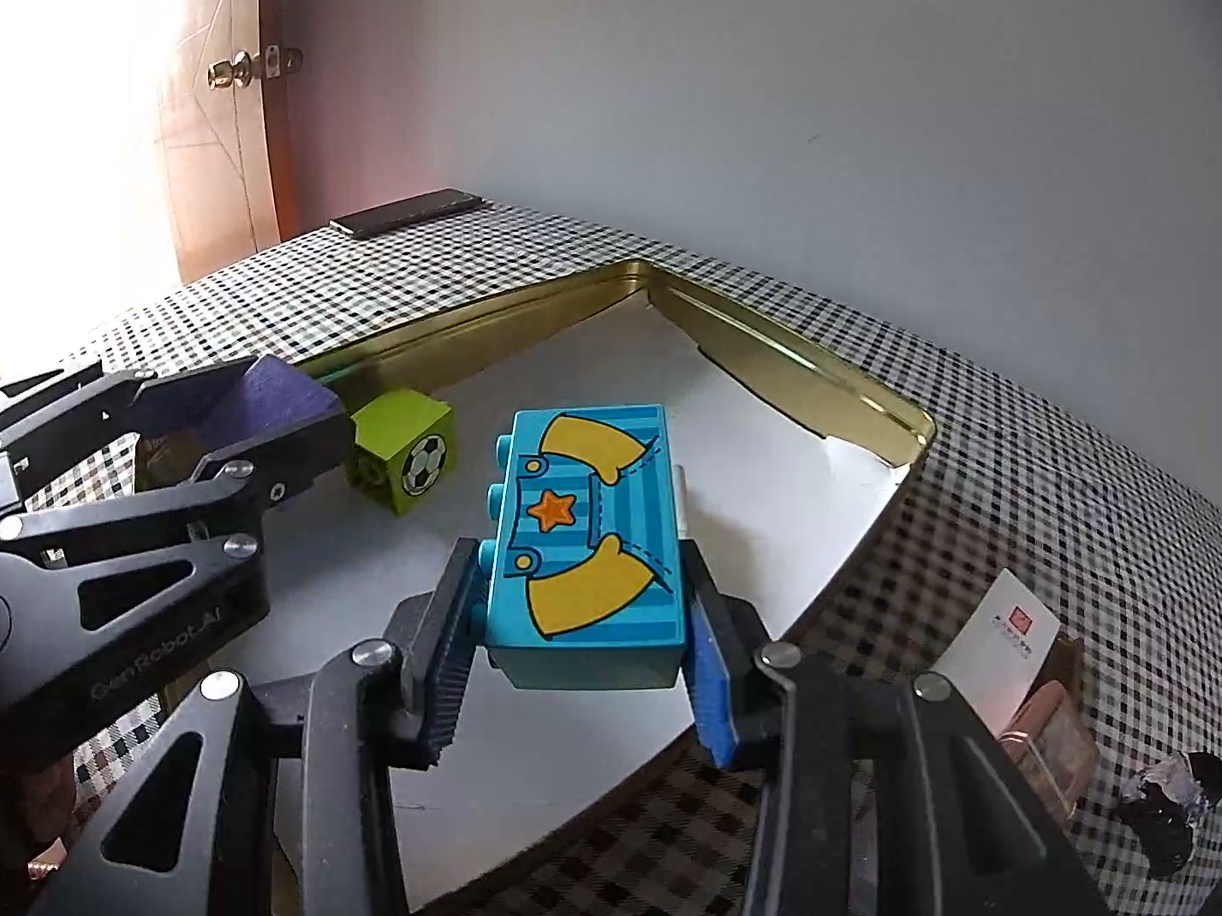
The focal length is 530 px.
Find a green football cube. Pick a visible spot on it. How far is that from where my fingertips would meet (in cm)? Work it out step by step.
Where the fingertips would meet: pixel (576, 561), depth ~ 12.9 cm
Green football cube: pixel (406, 448), depth ~ 18.4 cm
Ahead = object depth - fingertip depth = 18.4 - 12.9 = 5.5 cm
Right of the fingertips ~ -6.1 cm
Down from the fingertips ~ -2.5 cm
Straight-line distance = sqrt(ahead**2 + right**2 + down**2) = sqrt(5.5**2 + (-6.1)**2 + (-2.5)**2) = 8.6 cm
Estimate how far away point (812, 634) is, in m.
0.166
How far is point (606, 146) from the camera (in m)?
0.477
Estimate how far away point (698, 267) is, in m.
0.433
